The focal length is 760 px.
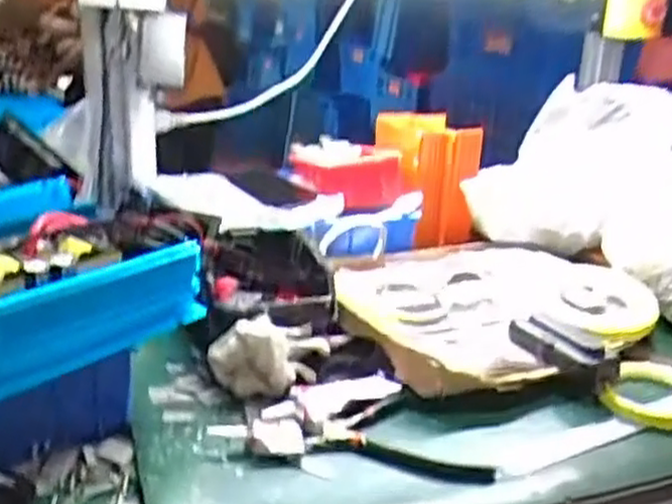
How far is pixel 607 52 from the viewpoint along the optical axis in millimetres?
1050

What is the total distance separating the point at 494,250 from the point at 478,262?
38 millimetres

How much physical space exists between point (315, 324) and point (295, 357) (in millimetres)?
41

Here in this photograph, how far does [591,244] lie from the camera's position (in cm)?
92.9

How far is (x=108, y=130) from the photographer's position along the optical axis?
0.815m

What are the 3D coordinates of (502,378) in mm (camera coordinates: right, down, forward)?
(144, 110, 653)

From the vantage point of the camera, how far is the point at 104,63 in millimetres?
757

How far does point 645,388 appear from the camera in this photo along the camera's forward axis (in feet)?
2.215

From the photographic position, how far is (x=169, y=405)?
2.048ft

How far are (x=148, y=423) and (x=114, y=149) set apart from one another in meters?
0.357

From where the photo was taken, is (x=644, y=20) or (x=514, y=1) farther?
(x=514, y=1)

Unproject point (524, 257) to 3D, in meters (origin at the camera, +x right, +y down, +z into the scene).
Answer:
(0.220, 0.006, 0.880)

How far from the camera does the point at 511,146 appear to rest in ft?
9.374

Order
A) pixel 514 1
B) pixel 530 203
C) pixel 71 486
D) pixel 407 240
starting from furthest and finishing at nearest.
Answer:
pixel 514 1, pixel 530 203, pixel 407 240, pixel 71 486

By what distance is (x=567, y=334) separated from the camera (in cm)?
70.1

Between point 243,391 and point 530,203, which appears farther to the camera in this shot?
point 530,203

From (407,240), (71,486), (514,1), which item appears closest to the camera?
(71,486)

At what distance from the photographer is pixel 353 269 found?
814mm

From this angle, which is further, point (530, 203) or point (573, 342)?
point (530, 203)

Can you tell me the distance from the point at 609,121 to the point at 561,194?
113 mm

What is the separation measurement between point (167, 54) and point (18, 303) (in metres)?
0.370

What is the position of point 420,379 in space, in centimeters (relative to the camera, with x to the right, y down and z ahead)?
(7.1, 10.7, 63.3)

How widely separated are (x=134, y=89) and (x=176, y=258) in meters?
0.269
